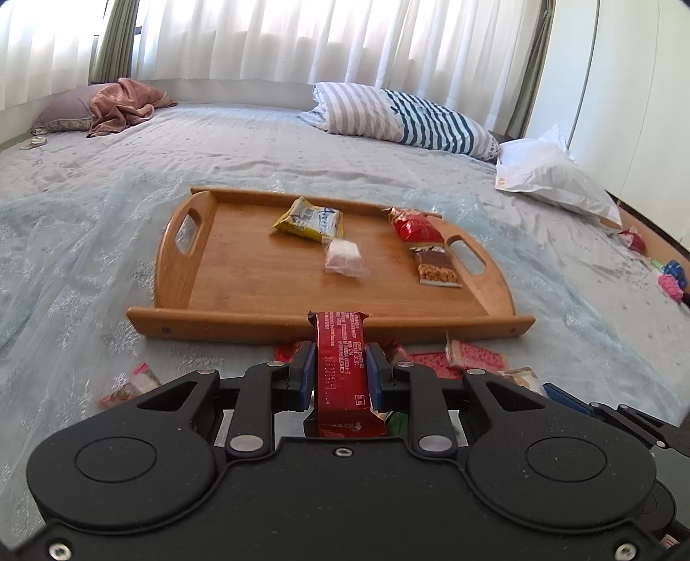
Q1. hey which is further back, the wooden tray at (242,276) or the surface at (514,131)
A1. surface at (514,131)

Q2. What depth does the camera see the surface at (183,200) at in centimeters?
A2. 39

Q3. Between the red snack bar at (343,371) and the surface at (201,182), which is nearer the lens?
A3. red snack bar at (343,371)

